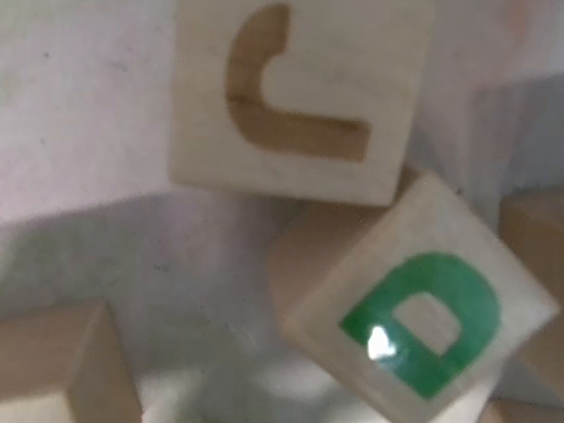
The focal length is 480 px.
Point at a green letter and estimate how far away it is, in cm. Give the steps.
Pixel: (437, 274)
Opposite edges: (381, 366), (477, 271)
Size in pixels = sqrt((477 - 381)^2 + (366 - 271)^2) = 135 px
Physical size: about 1.8 cm
Depth = focal length * physical size / size in pixels = 480 * 1.8 / 135 = 6.4 cm
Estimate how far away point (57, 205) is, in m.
0.091
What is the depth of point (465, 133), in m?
0.087
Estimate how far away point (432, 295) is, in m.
0.067
